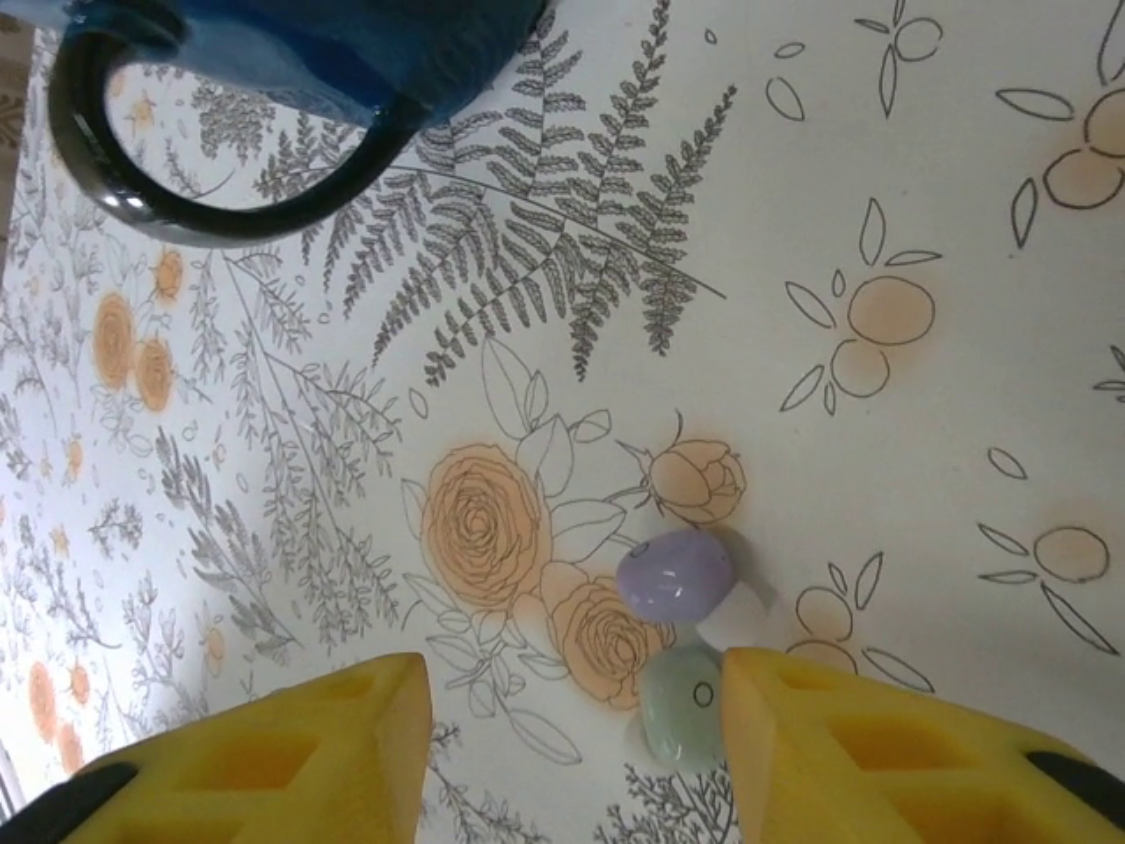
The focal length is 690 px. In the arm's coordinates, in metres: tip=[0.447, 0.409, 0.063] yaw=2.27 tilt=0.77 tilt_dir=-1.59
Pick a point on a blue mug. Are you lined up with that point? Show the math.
Blue mug: at (384, 65)
Where the gripper would land if lowered straight down: (681, 630)
Offset right in the image ~ -0.050 m
Offset up in the image ~ 0.108 m
Image right, in the arm's axes = (cos(yaw), sin(yaw)) = (cos(2.27), sin(2.27)) = (-0.644, 0.765)
Image up, in the arm's axes = (-sin(yaw), cos(yaw)) = (-0.765, -0.644)
Move = offset right * image right + offset up * image up = -0.050 * (-0.644, 0.765) + 0.108 * (-0.765, -0.644) = (-0.050, -0.108) m
Goal = tip + move = (0.447, 0.409) + (-0.050, -0.108) = (0.397, 0.301) m
Length of the move = sqrt((-0.050)**2 + (-0.108)**2) = 0.119 m
Lined up (within 0.02 m)? 0.119 >= 0.02, so no
